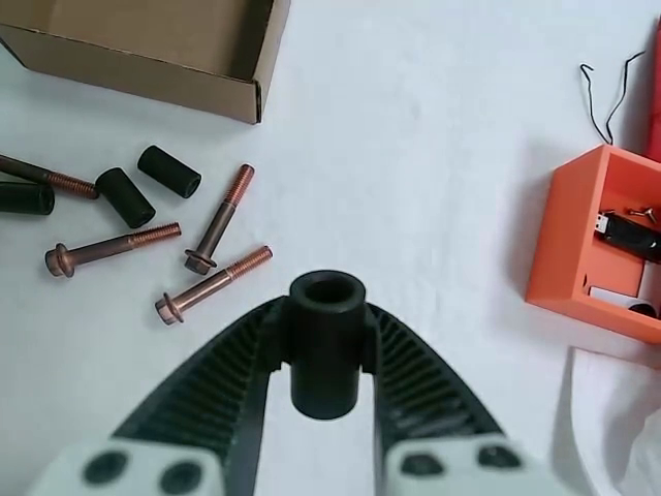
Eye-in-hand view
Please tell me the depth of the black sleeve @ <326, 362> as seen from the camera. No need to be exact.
Close to 126 mm.

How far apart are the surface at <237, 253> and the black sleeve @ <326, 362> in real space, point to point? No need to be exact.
Approximately 180 mm.

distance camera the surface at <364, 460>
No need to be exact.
Roughly 282 mm from the viewpoint.

